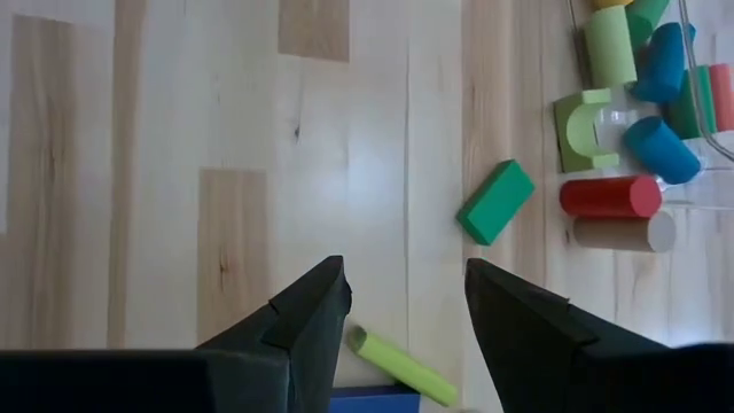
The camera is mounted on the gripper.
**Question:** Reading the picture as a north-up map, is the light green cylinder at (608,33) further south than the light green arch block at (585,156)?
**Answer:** no

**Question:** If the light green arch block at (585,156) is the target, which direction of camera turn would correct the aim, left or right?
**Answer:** right

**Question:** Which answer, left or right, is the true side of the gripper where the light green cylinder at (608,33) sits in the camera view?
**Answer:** right

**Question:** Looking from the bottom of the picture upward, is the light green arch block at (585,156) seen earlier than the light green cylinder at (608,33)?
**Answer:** yes

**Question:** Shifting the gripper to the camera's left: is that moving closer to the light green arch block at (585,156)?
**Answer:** no

